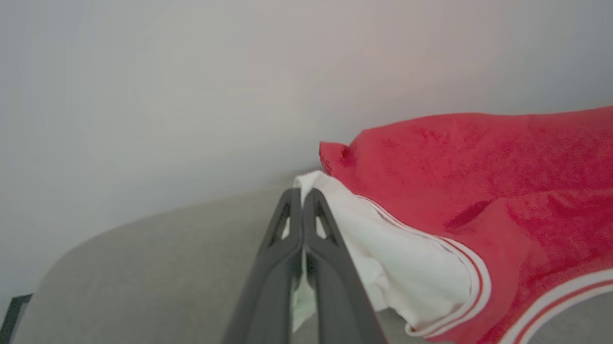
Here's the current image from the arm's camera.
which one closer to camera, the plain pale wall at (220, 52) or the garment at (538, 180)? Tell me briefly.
Should be the garment.
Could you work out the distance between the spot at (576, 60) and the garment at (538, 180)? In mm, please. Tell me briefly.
268 millimetres
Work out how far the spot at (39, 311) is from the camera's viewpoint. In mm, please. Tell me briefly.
Estimated at 289 millimetres.
